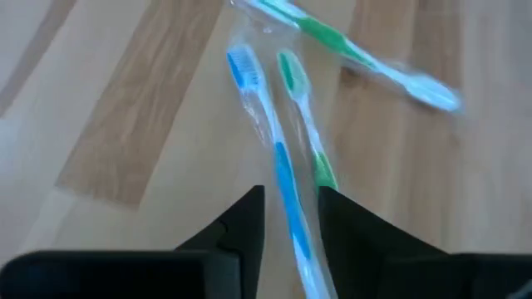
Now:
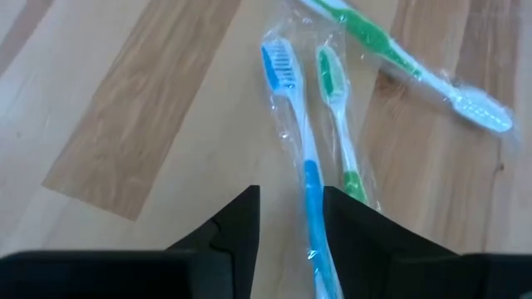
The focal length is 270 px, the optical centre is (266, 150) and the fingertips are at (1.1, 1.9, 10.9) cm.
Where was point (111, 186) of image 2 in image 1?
[114, 184]
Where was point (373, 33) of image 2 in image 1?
[331, 35]
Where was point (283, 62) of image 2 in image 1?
[247, 65]
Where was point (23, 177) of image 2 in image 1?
[37, 181]
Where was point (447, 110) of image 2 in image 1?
[404, 95]
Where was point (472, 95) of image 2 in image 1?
[422, 80]
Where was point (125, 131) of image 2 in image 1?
[123, 135]
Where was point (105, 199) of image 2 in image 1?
[109, 196]
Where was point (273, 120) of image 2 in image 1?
[247, 114]
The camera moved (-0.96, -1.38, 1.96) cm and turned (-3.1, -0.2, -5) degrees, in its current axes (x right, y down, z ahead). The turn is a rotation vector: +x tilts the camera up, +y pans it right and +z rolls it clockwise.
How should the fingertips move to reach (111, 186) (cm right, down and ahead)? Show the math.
Same point in image 1: (114, 184)
Lens distortion: small
With the camera's turn undone = (114, 184) rotated by (3.1, 0.2, 5) degrees = (114, 156)
Parallax in y = 156 − 186 = -30 px
Pixels from centre = 156 − 150 = 6 px
Depth = (focal length × move down − pixels from centre × move ahead) ÷ parallax = (270 × (-1.38) − 6 × 1.96) ÷ (-30) = (-372.6 − 11.76) ÷ (-30) = -384.36 ÷ (-30) = 12.8 cm
Right of the camera = (x − centre x) × depth ÷ focal length = (111 − 266) × 12.8 ÷ 270 = -7.3 cm
Down from the camera = (y − centre y) × depth ÷ focal length = (186 − 150) × 12.8 ÷ 270 = 1.7 cm
From the fingertips = (right, down, depth) − fingertips = (-7.3, 1.7, 12.8) − (1.1, 1.9, 10.9) = (-8.4, -0.2, 1.9) cm
Between the fingers? no
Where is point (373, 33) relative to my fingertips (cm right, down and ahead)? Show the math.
Same point in image 1: (331, 35)
Lens distortion: small
With the camera's turn undone = (331, 35) rotated by (3.1, 0.2, 5) degrees = (344, 24)
Parallax in x = 344 − 373 = -29 px
Pixels from centre = 344 − 266 = 78 px
Depth = (focal length × move right − pixels from centre × move ahead) ÷ parallax = (270 × (-0.96) − 78 × 1.96) ÷ (-29) = (-259.2 − 152.88) ÷ (-29) = -412.08 ÷ (-29) = 14.2 cm
Right of the camera = (x − centre x) × depth ÷ focal length = (373 − 266) × 14.2 ÷ 270 = 5.6 cm
Down from the camera = (y − centre y) × depth ÷ focal length = (33 − 150) × 14.2 ÷ 270 = -6.2 cm
From the fingertips = (right, down, depth) − fingertips = (5.6, -6.2, 14.2) − (1.1, 1.9, 10.9) = (4.5, -8.1, 3.3) cm
Between the fingers? no
